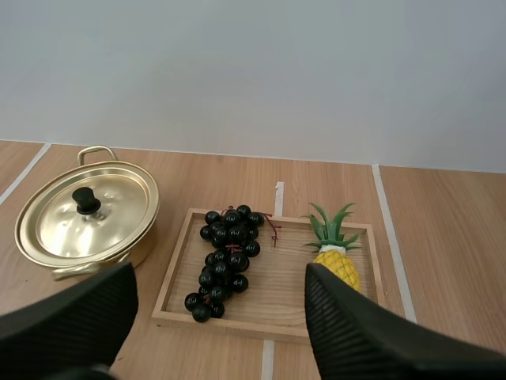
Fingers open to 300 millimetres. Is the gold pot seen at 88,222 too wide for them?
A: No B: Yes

A

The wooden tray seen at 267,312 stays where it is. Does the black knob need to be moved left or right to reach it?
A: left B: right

B

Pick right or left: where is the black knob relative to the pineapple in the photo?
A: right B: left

B

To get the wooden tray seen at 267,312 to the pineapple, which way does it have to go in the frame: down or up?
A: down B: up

B

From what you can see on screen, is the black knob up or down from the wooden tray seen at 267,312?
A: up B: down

A

